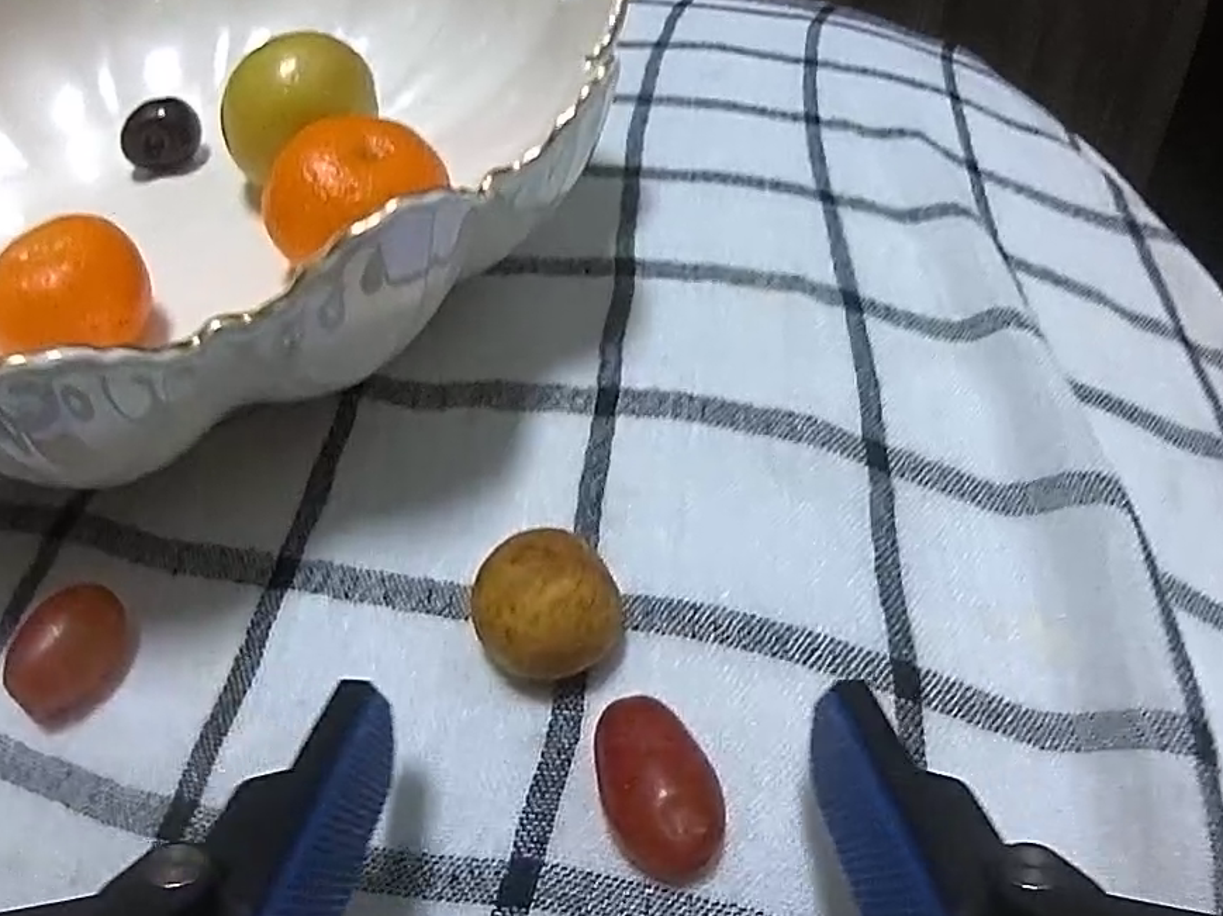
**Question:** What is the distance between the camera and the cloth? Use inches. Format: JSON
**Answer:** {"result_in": 8}

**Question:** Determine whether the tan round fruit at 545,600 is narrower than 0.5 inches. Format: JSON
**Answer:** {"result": false}

